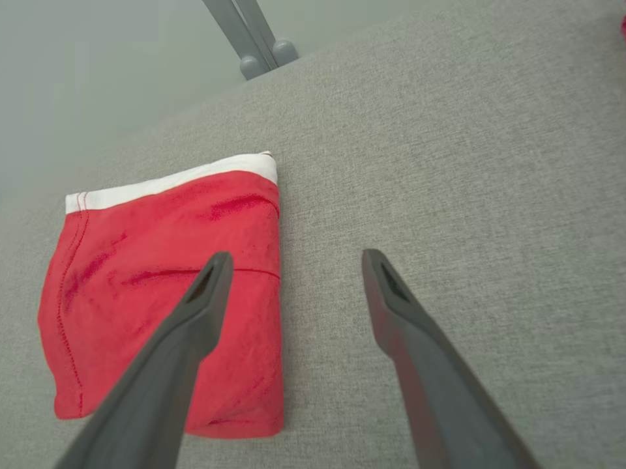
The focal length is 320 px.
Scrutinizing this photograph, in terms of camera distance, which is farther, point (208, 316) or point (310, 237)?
point (310, 237)

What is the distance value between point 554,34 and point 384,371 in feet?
0.764

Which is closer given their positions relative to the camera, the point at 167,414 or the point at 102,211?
the point at 167,414

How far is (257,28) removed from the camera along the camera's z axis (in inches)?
21.17

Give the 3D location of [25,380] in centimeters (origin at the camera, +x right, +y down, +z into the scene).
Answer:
(-24.0, 12.2, 24.0)

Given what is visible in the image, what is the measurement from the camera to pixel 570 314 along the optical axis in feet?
0.474

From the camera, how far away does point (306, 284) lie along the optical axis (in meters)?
0.188

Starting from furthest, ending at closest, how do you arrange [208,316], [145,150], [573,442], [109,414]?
[145,150]
[573,442]
[208,316]
[109,414]

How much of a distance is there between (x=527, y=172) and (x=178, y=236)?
0.642ft

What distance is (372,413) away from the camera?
0.501 feet

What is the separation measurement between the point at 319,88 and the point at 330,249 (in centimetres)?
15.1

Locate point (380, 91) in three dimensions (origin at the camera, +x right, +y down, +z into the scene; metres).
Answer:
(0.049, -0.104, 0.237)

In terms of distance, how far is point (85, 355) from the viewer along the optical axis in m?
0.179

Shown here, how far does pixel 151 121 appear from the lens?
68.3 centimetres

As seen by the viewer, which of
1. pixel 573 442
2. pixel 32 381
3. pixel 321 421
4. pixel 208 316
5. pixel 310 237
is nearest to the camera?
pixel 208 316

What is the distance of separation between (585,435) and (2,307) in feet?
1.499

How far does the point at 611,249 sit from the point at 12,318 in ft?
1.473

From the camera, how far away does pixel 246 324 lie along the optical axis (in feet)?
0.527

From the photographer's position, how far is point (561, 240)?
0.157 meters

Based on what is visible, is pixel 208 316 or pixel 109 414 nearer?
pixel 109 414

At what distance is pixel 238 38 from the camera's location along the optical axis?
0.550 meters

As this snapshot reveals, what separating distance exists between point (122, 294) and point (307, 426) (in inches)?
5.05

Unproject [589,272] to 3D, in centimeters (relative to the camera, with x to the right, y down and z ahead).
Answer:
(12.1, 1.7, 14.8)
